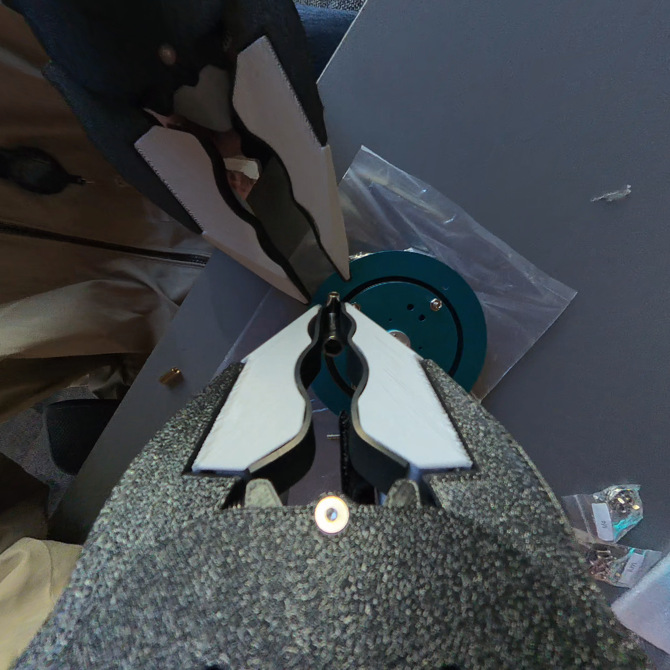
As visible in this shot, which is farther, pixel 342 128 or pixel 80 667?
pixel 342 128

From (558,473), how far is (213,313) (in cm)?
29.6

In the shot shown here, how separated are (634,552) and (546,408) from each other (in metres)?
0.154

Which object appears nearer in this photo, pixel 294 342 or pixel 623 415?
pixel 294 342

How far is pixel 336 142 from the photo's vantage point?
0.598 feet

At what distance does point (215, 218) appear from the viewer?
0.428 feet

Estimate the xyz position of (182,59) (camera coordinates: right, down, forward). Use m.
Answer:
(-0.057, -0.102, 0.104)

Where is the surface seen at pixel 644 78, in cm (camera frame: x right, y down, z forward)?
(18.7, -15.5, 17.0)

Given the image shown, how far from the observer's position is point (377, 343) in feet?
0.339

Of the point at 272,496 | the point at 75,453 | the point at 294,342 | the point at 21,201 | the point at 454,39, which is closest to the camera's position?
the point at 272,496

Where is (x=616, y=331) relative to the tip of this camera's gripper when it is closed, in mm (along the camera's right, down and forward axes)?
(202, 13, 48)

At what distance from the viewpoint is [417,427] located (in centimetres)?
7.2

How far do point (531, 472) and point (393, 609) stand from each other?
43 mm

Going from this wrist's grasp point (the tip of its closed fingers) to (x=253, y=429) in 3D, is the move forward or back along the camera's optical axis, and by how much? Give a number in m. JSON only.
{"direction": "back", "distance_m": 0.080}

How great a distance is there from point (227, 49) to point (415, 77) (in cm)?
12.4

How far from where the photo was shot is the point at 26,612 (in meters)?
0.171

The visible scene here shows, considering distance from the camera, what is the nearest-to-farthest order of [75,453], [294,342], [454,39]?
1. [294,342]
2. [454,39]
3. [75,453]

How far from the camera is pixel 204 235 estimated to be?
135 millimetres

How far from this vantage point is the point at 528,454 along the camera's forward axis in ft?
0.725

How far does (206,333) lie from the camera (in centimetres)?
20.9

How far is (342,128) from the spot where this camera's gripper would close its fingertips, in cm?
12.1

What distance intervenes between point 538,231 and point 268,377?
0.672 feet

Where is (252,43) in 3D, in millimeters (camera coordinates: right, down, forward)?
(-30, -107, 104)

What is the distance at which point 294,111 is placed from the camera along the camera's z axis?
0.114 meters

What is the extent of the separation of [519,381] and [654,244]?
0.408 feet

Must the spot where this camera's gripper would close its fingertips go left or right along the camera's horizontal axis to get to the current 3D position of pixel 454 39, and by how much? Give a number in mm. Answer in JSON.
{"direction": "right", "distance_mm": 73}
